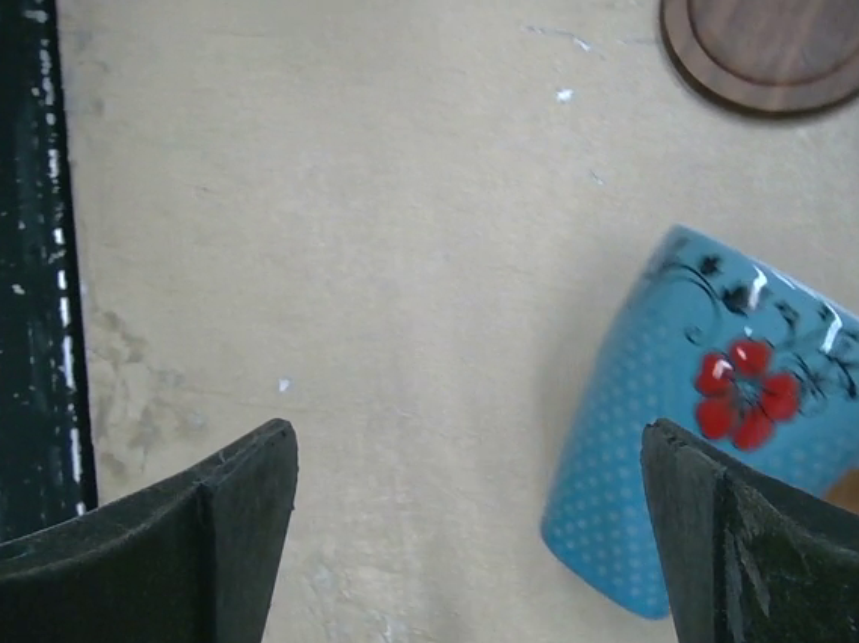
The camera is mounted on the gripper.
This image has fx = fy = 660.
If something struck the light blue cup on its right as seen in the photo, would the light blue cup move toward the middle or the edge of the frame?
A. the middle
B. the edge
A

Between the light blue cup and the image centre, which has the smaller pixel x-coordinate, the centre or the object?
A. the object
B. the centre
B

